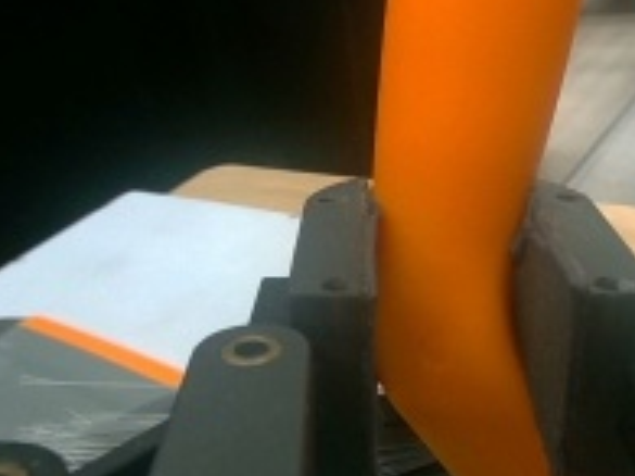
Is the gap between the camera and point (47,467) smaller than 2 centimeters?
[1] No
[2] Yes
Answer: 1
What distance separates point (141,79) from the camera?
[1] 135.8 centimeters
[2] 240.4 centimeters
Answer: 1
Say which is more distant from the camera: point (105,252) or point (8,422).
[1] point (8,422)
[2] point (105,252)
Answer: 2
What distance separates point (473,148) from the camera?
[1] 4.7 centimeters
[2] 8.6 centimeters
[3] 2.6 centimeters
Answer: 2
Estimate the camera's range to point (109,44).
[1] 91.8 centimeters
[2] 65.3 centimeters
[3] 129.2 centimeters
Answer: 3
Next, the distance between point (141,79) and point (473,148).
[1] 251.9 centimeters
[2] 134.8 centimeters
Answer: 2
